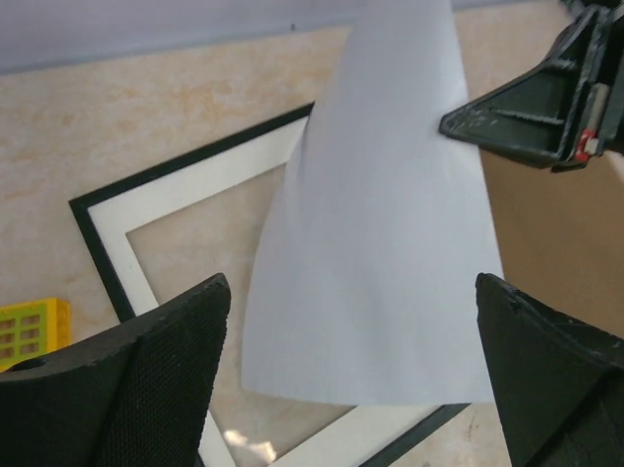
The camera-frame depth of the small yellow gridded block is 16 in.
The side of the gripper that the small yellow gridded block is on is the left.
